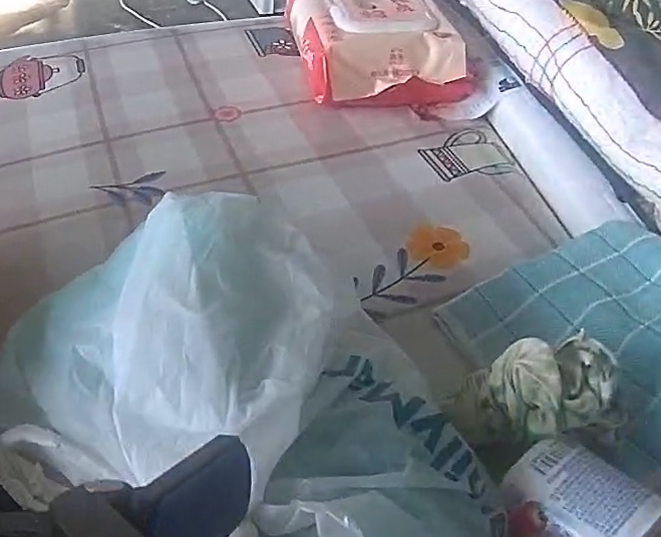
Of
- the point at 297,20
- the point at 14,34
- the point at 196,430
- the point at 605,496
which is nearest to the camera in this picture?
the point at 196,430

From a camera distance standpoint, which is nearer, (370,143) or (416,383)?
(416,383)

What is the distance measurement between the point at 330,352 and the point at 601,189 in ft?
0.885

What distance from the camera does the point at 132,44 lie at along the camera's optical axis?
61.1 cm

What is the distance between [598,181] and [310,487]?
0.318 metres

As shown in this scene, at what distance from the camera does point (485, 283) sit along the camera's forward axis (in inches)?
16.11

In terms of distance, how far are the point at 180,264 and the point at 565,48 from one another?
0.335m

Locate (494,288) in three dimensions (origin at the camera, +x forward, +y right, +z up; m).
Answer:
(0.405, 0.090, -0.011)

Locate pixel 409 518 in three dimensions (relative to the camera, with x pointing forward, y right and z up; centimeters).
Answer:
(22.3, 2.3, -7.7)

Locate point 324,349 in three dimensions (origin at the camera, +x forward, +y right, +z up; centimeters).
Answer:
(25.0, -0.2, -2.7)

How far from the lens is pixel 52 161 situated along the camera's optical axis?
0.483 m

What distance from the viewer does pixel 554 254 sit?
412 millimetres

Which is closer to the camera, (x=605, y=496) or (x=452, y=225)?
(x=605, y=496)

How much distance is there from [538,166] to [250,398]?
0.329 m

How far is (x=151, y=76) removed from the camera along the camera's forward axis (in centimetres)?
56.7

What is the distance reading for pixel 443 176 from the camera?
19.13 inches

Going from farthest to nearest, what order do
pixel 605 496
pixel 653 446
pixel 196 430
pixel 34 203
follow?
pixel 34 203
pixel 653 446
pixel 605 496
pixel 196 430

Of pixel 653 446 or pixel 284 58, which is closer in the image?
pixel 653 446

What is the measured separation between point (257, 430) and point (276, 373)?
2.3 cm

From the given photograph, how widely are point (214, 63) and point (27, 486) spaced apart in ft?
1.408

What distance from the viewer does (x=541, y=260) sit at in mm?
411

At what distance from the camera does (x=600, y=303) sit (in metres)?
0.374

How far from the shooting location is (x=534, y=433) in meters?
0.286
